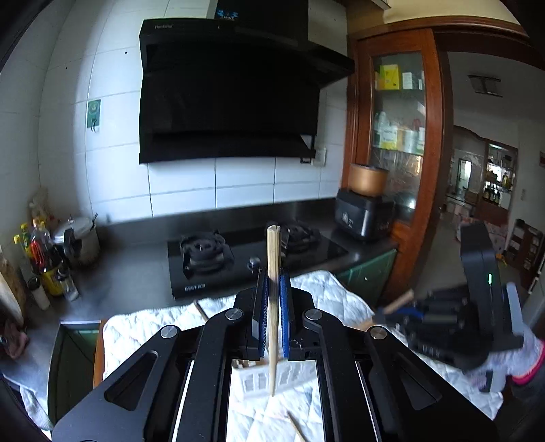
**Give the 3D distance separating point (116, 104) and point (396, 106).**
148.3cm

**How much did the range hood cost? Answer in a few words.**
Can't tell from the photo

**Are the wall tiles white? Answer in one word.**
Yes

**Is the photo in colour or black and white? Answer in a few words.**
In colour

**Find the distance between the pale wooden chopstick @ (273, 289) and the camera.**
11.0cm

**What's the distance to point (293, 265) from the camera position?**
81.3cm

